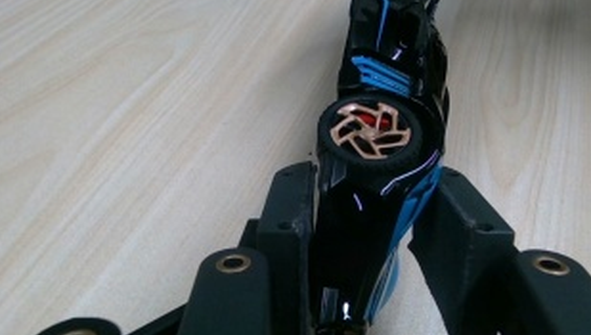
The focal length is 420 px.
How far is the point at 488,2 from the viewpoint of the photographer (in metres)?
0.247

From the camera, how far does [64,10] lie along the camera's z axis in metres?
0.227

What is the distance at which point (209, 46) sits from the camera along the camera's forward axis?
210mm

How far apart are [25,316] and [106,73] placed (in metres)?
0.111

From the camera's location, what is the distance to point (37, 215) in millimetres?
148

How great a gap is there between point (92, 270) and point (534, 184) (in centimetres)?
16.3

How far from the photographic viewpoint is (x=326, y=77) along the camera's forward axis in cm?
19.8

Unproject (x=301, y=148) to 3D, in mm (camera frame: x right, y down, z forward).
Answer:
(3, -8, 169)

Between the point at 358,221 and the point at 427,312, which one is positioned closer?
the point at 358,221

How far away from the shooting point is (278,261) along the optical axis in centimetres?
7.2

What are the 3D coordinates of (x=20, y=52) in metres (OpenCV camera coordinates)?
(-0.128, -0.054, 0.204)

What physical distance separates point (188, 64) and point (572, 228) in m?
0.178

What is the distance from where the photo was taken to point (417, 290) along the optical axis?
132 mm

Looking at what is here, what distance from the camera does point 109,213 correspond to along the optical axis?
0.490 ft

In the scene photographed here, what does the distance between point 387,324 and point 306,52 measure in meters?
0.137

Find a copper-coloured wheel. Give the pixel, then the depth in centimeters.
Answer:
(370, 131), 8.0 centimeters

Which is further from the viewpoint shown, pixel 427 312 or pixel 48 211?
pixel 48 211

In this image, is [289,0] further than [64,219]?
Yes
